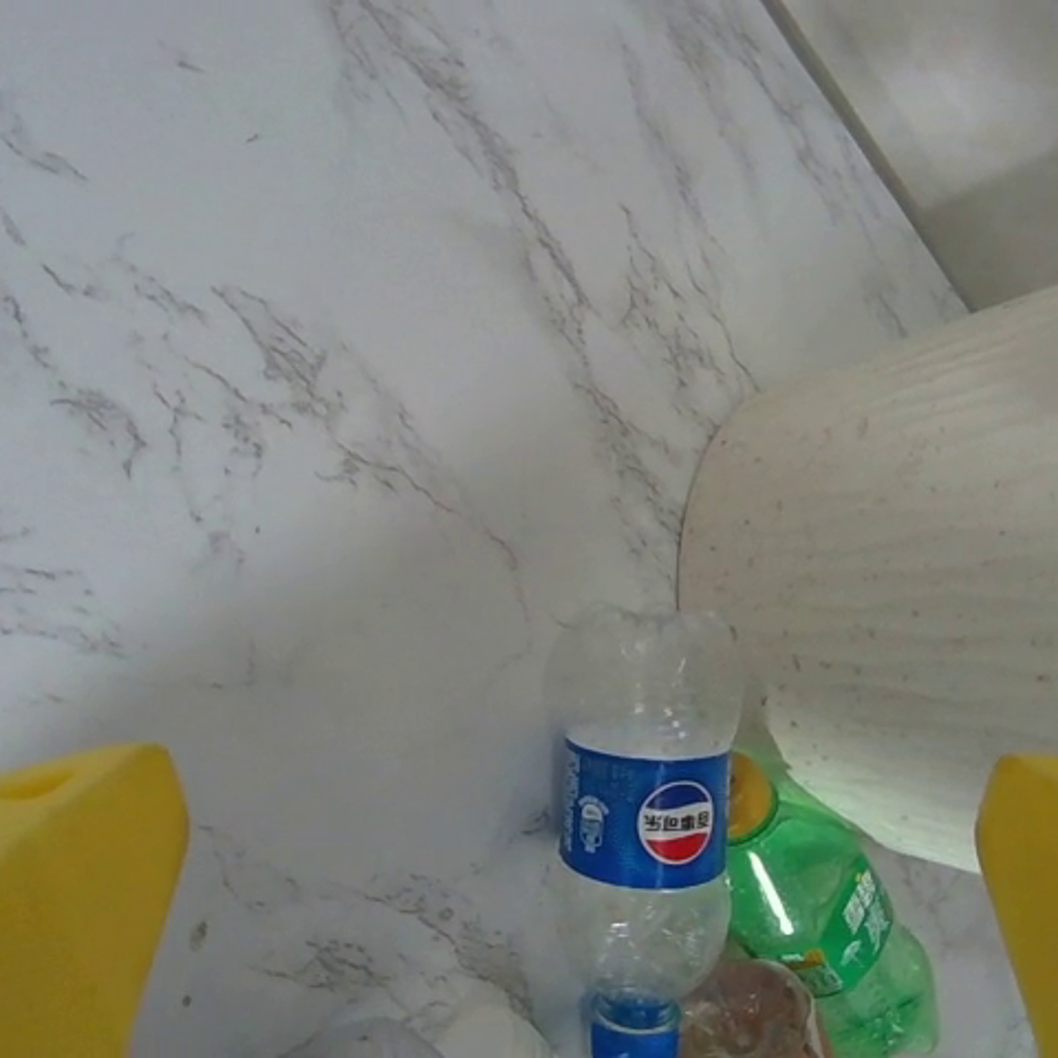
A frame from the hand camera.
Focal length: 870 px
Depth to the green bottle, please. Round it. Say it as you would aloud. thirty-two centimetres
Estimate the camera's range to the blue cap. Round it. Say it as you would aloud. twenty-nine centimetres
Quick check: width of the blue label at [642, 821]? Round it. Say it as you would aloud. five centimetres
If I'm looking through this camera, how far away is the blue label at [642, 821]? Round it. Say it as you would aloud. twenty-seven centimetres
